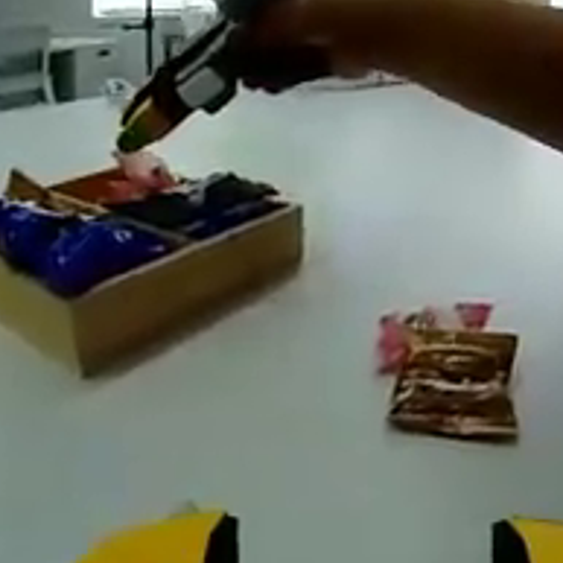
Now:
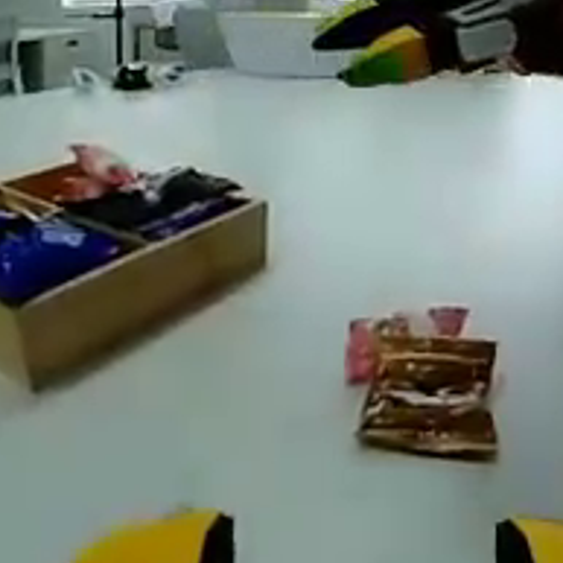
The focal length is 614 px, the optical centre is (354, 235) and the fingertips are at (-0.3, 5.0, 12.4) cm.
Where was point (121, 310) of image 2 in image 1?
[168, 303]
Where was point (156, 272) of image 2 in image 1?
[200, 269]
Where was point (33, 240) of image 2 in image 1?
[84, 237]
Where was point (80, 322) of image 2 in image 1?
[129, 313]
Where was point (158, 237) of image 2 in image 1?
[202, 237]
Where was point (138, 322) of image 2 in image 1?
[185, 313]
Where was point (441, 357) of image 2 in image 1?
[466, 348]
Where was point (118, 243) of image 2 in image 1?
[163, 242]
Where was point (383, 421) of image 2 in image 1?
[412, 406]
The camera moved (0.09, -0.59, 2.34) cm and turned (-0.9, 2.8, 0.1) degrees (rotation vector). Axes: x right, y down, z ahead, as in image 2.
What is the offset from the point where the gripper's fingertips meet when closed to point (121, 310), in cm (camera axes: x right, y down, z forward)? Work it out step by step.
Same point in image 1: (168, 303)
Lens distortion: too large to triangulate
Estimated depth ~ 31.7 cm
Right of the camera ~ -12.8 cm
Down from the camera ~ 4.1 cm
From the fingertips = (right, down, depth) - fingertips = (-12.8, 4.1, 31.7) - (-0.3, 5.0, 12.4) = (-12.5, -0.9, 19.3) cm
If I closed now, would that point be between the fingertips? no
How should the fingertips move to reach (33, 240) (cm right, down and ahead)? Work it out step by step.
Same point in image 1: (84, 237)
Lens distortion: too large to triangulate
Estimated depth ~ 27.3 cm
Right of the camera ~ -15.9 cm
Down from the camera ~ 0.2 cm
From the fingertips = (right, down, depth) - fingertips = (-15.9, 0.2, 27.3) - (-0.3, 5.0, 12.4) = (-15.6, -4.8, 14.9) cm
If I closed now, would that point be between the fingertips? no
